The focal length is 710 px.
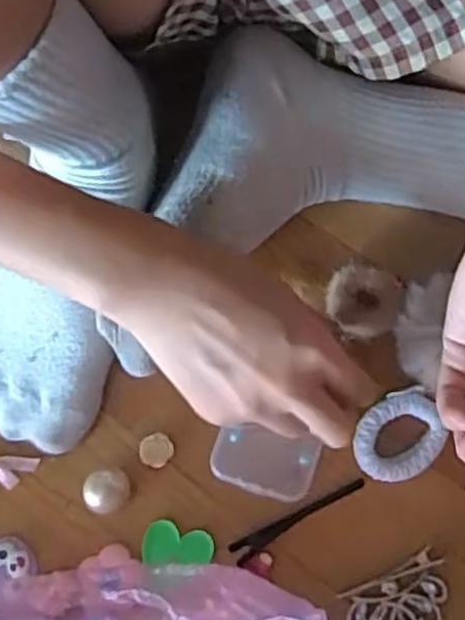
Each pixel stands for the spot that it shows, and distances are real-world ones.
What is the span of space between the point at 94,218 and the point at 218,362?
8.4 centimetres

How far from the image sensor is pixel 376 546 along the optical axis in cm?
37.9

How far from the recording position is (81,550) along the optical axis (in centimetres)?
39.8

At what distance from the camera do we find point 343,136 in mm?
411

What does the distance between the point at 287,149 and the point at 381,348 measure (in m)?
0.128

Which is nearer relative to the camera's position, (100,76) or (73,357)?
(100,76)

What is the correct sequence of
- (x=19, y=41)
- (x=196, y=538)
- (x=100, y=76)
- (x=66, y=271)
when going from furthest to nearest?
(x=196, y=538)
(x=100, y=76)
(x=66, y=271)
(x=19, y=41)

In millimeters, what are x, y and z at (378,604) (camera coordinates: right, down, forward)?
(76, 151, 371)

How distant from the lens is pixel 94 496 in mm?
393

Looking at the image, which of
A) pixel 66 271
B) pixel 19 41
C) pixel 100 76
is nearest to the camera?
pixel 19 41

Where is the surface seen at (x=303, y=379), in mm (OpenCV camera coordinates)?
(34, 32, 331)

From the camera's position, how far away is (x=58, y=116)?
332 mm

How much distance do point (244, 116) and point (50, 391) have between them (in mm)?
185

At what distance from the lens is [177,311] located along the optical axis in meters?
0.326

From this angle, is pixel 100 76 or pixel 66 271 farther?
pixel 100 76

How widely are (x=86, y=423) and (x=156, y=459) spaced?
44 millimetres

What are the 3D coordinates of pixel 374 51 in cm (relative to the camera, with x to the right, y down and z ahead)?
(7.8, -14.3, 37.7)

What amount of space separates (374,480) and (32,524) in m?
0.184

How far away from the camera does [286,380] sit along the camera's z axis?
32.7cm

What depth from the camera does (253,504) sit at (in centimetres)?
39.6

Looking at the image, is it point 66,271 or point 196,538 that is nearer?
point 66,271

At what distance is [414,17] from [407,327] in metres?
0.170

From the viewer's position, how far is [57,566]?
39.5cm
